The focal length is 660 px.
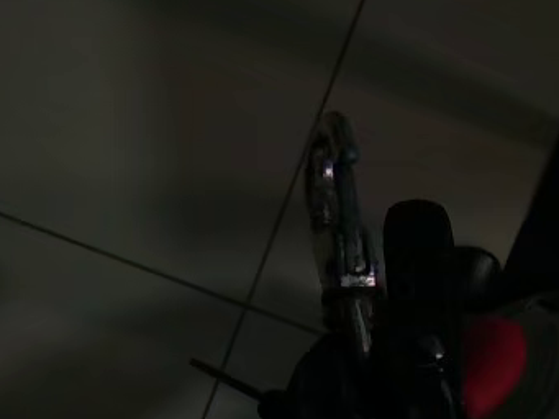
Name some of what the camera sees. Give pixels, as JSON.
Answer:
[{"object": "red tag", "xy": [494, 365]}, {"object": "silver carabiner", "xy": [335, 200]}]

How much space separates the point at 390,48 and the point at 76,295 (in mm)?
380

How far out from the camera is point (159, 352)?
638 mm

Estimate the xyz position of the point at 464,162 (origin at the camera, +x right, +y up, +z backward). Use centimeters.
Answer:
(17.7, 4.4, -62.6)

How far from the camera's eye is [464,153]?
0.626 meters

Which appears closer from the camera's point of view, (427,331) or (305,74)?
(427,331)

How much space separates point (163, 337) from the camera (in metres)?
0.637

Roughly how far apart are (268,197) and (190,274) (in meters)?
0.105

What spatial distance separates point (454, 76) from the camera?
622mm

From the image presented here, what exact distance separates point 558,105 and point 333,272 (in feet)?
1.922

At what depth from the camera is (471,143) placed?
2.050 feet

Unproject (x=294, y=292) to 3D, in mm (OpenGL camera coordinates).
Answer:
(15, -81, -634)

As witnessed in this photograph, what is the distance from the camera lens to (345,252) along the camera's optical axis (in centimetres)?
10.5

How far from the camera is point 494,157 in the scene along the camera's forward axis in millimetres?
625

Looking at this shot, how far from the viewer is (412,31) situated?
620 millimetres

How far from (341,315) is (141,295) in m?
0.557

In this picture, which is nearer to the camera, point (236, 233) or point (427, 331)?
point (427, 331)
